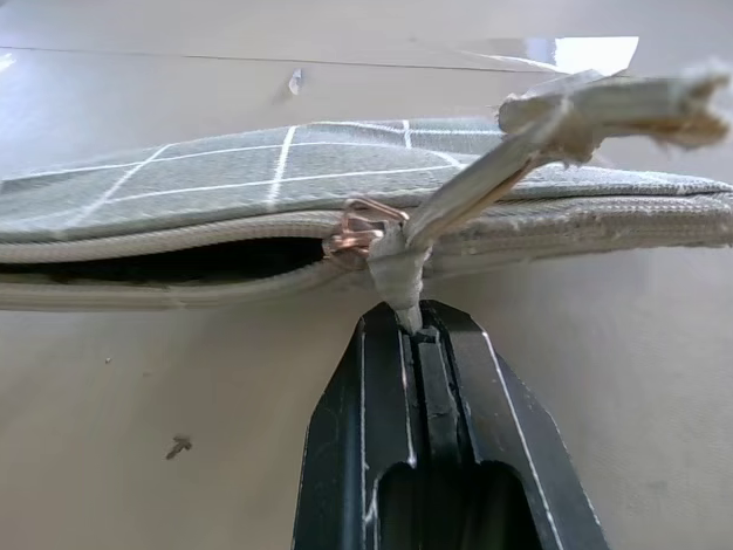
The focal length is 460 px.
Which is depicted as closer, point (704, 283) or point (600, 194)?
point (600, 194)

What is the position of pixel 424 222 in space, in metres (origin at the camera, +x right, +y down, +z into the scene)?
(0.008, -0.008, 0.067)

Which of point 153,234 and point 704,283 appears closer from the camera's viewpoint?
point 153,234

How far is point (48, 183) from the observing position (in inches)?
4.79

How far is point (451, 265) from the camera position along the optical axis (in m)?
0.08

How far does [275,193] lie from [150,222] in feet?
0.08

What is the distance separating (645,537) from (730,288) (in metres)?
0.07

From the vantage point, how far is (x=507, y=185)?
0.06 metres

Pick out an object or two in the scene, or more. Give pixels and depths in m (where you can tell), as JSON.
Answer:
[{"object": "copper zipper slider", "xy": [362, 226], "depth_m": 0.078}, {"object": "pale pull cord", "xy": [555, 123]}]

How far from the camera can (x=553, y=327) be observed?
0.13 meters

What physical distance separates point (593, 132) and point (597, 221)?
0.02 m

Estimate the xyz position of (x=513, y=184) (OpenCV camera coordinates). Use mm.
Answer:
(20, -12, 62)

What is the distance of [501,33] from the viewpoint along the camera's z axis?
0.779ft

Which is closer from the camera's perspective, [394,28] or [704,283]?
[704,283]

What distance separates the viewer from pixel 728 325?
4.73 inches

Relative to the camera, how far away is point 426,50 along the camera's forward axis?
0.802ft

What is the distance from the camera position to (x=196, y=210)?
8.5 centimetres
